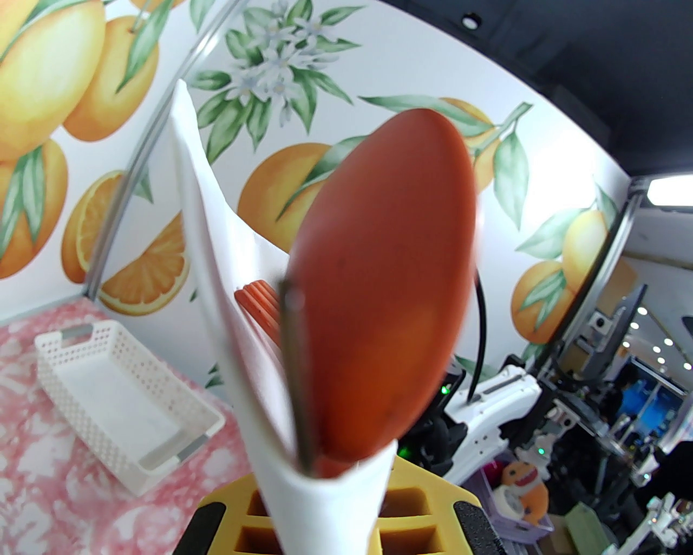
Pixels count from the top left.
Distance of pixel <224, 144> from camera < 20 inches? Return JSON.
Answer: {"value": false}
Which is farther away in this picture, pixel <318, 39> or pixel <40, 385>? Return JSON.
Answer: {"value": "pixel <318, 39>"}
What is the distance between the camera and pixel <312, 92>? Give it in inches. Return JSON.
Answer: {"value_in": 26.2}
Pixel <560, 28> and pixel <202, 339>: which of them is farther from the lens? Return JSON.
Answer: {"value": "pixel <560, 28>"}
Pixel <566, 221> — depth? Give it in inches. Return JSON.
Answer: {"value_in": 26.2}
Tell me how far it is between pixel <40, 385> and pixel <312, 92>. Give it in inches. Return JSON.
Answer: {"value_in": 29.3}
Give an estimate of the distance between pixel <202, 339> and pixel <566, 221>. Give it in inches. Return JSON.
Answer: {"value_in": 33.1}
